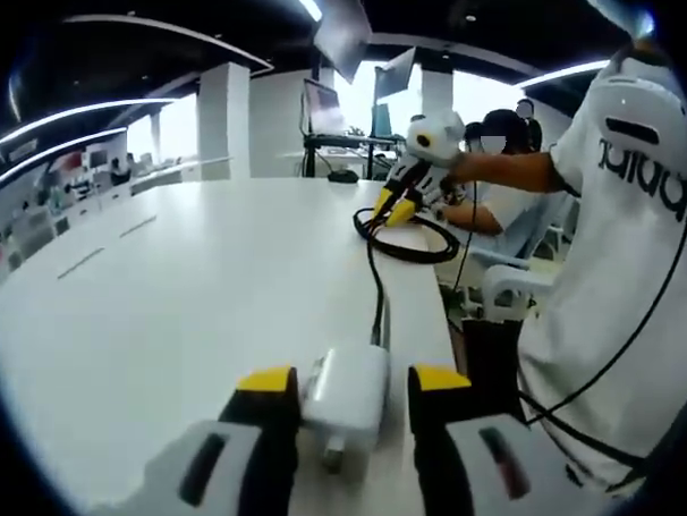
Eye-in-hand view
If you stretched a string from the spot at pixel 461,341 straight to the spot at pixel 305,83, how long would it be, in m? Roughly 0.92 m
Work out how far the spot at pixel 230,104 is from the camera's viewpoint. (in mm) Roughly 3231 mm
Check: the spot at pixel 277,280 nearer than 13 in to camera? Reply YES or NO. YES
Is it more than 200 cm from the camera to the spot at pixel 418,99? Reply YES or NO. YES
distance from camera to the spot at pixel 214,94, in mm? Roughly 3078 mm
